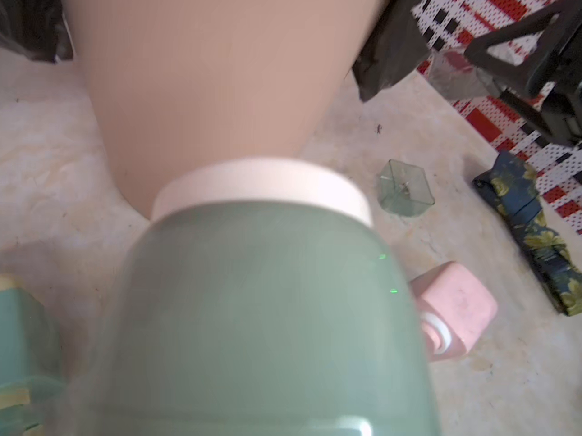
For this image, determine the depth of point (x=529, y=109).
About 31.4 cm
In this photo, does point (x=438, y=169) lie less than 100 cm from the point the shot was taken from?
Yep
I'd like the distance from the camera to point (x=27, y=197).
About 25.3 cm
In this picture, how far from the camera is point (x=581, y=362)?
About 39.8 cm
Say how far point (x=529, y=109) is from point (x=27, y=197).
About 47.3 cm
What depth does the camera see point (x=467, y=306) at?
About 27.0 cm
